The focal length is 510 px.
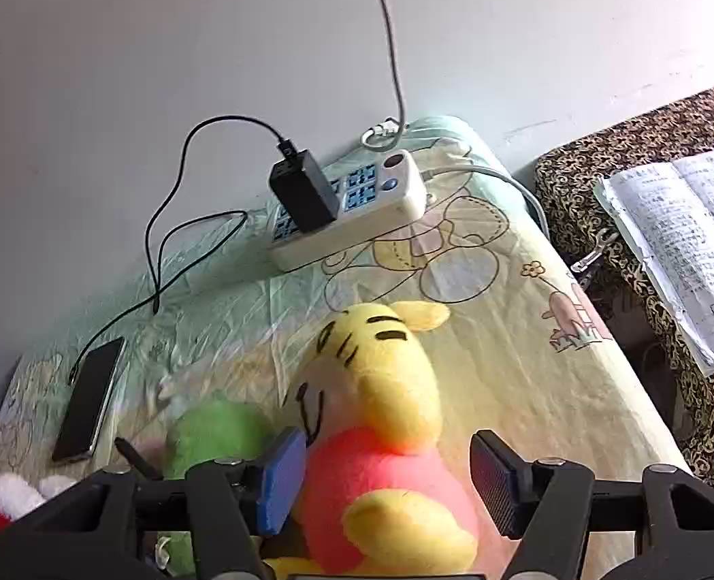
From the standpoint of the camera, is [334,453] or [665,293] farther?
[665,293]

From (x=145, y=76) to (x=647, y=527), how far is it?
623mm

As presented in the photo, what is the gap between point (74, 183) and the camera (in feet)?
1.935

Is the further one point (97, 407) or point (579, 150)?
point (579, 150)

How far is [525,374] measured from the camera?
0.986 ft

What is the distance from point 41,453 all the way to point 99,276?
0.924ft

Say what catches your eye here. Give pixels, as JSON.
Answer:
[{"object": "green plush", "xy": [213, 433]}]

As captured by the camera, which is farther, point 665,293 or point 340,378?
point 665,293

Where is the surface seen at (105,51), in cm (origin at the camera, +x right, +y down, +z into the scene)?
(-29.9, -28.1, 49.8)

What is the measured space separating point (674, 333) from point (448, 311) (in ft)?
0.737

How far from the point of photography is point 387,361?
0.239m

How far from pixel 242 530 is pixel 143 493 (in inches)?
1.10

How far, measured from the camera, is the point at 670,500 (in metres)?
0.067

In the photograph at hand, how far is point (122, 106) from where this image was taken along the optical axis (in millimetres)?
544

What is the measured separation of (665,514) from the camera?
0.207 ft

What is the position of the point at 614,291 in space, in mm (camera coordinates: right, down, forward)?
(291, -1, 524)

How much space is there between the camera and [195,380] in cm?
44.8

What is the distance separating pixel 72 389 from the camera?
1.822 feet
